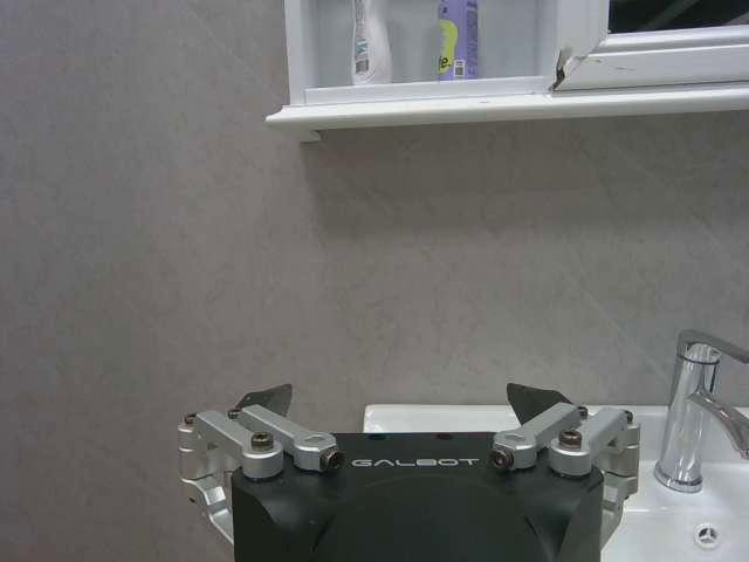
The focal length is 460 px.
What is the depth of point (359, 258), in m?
0.626
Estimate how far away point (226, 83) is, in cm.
60.4
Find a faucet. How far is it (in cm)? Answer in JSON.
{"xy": [698, 350], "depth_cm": 51.0}
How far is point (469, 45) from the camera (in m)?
0.505
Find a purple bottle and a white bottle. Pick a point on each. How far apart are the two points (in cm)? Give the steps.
Purple bottle: pixel (453, 24), depth ~ 49.9 cm
White bottle: pixel (370, 57), depth ~ 49.4 cm
Offset in the image plane ~ 9.9 cm
Depth offset = 49.9 - 49.4 = 0.5 cm
Total distance = sqrt(offset in the image plane**2 + depth offset**2) = sqrt(9.9**2 + 0.5**2) = 9.9 cm
